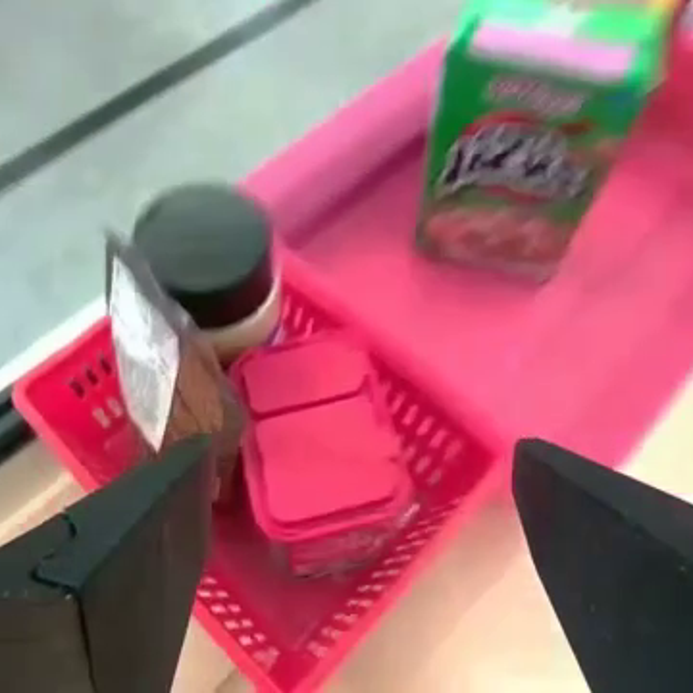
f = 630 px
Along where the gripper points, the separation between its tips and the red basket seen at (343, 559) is 7.5 cm.
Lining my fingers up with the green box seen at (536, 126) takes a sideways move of 7.6 cm to the right.
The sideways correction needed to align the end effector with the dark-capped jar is 4.3 cm to the left.
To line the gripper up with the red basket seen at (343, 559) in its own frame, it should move 0.1 cm to the right and 8.0 cm down.
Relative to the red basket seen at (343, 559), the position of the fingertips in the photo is higher.
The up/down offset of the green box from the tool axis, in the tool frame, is 5.6 cm up.
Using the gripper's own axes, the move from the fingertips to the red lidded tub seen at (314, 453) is 0.9 cm to the left, 3.9 cm down and 7.3 cm forward.
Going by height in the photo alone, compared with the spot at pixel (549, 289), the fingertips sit lower.
